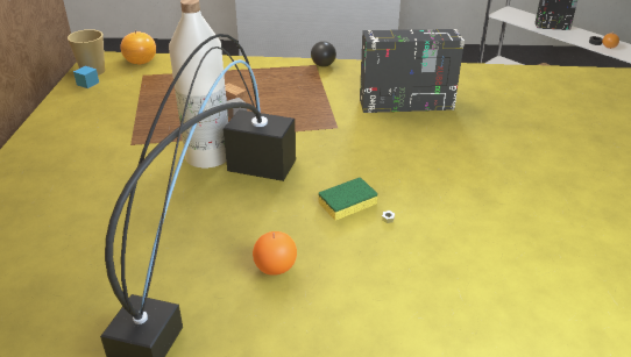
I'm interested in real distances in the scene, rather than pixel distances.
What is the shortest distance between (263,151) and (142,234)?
0.808ft

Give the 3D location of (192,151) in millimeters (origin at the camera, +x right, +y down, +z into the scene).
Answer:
(-227, -51, 1143)

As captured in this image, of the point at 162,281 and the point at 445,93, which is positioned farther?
the point at 445,93

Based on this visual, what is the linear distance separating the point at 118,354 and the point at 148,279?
0.331 feet

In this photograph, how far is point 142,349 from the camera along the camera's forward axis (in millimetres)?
781

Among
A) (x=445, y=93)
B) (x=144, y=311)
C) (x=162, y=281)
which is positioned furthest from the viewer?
(x=445, y=93)

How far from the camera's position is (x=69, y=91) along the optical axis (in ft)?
4.588

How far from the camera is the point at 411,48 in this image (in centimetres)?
123.5

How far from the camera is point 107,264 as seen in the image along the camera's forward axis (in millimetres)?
726

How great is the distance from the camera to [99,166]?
3.818 ft

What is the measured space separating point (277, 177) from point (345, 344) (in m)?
0.385

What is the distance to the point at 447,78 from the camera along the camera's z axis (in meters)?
1.284

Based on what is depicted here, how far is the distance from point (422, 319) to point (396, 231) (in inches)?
7.29

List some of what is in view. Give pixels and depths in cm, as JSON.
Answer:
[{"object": "bottle", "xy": [181, 47], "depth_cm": 102.1}, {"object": "ball", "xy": [323, 54], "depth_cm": 146.0}, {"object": "sponge", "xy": [347, 198], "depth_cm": 104.4}, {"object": "cup", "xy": [89, 49], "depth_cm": 140.8}]

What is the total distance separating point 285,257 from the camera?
2.960 feet

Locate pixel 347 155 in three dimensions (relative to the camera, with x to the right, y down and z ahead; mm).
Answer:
(64, -47, 1191)

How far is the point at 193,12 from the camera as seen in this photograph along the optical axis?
3.300 ft
